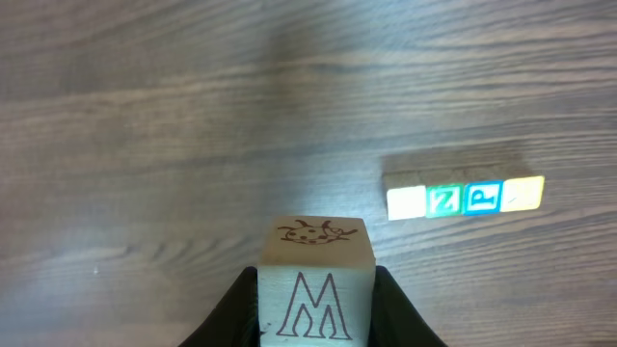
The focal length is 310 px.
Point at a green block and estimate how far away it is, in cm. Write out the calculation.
Pixel: (444, 196)
Edges: (427, 200), (462, 200)
Apparent size = 462 − 427 = 35 px
True size ≈ 2.8 cm
Distance from the camera = focal length × true size / apparent size = 310 × 2.8 / 35 = 24.8 cm
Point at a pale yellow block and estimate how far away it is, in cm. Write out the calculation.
Pixel: (522, 198)
Edges: (502, 195), (541, 192)
Apparent size = √((541 − 502)² + (195 − 192)²) = 39 px
True size ≈ 3.1 cm
Distance from the camera = focal length × true size / apparent size = 310 × 3.1 / 39 = 24.6 cm
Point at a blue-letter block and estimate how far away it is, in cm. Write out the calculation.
Pixel: (483, 192)
Edges: (465, 198), (500, 198)
Apparent size = 500 − 465 = 35 px
True size ≈ 2.9 cm
Distance from the camera = focal length × true size / apparent size = 310 × 2.9 / 35 = 25.7 cm
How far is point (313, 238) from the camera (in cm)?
9.3
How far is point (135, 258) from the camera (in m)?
0.344
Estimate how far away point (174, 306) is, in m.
0.371
